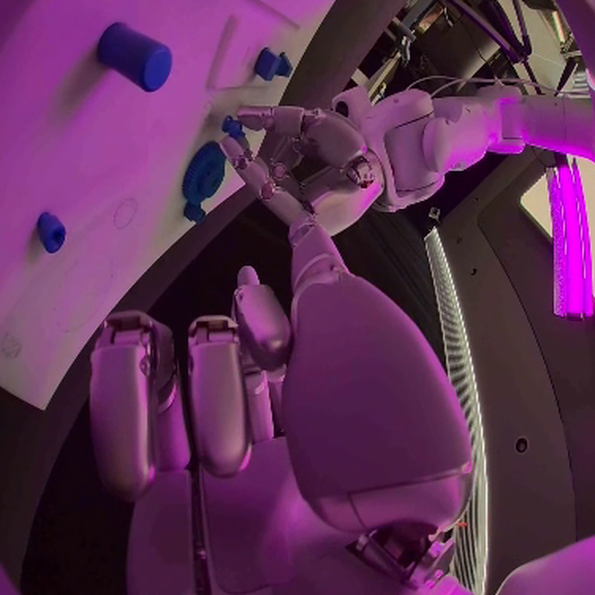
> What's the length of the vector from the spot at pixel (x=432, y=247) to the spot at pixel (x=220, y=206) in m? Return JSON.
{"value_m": 2.82}
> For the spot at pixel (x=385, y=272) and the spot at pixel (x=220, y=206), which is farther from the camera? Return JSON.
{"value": "spot at pixel (x=385, y=272)"}
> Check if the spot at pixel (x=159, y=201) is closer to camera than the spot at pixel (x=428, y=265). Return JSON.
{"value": true}
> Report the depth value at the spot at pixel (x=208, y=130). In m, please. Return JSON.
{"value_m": 0.18}
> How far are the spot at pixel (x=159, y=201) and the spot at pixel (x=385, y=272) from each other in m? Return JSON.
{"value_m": 1.54}
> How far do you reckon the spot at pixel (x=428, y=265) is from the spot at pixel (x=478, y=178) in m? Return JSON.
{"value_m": 1.40}
